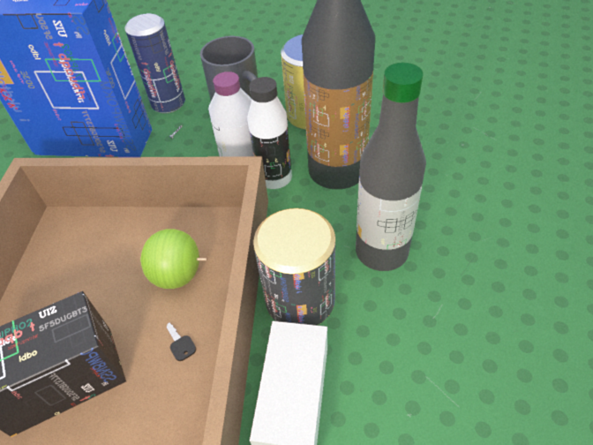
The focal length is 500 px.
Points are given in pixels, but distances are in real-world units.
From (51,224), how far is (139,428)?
0.976ft

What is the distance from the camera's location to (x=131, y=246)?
0.594 meters

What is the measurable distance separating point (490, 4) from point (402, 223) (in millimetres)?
614

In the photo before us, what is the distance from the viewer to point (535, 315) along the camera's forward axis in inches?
20.13

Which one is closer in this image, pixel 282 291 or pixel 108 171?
pixel 282 291

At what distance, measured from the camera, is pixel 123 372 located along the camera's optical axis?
48.9 centimetres

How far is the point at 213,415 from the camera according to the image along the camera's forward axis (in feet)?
1.278

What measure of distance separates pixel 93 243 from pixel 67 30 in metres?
0.242

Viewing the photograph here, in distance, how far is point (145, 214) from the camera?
626 mm

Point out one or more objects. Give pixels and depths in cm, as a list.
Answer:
- can (155,62): 68.9 cm
- bottle (269,131): 57.3 cm

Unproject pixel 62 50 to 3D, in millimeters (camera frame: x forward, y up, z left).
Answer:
(575, 197, 270)

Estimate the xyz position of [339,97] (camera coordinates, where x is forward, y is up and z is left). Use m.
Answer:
(0.530, 0.131, -0.045)

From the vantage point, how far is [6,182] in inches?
22.53

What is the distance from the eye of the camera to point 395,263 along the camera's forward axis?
0.547m

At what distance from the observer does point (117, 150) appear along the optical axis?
69.0 cm

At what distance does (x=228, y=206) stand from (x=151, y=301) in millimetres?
152
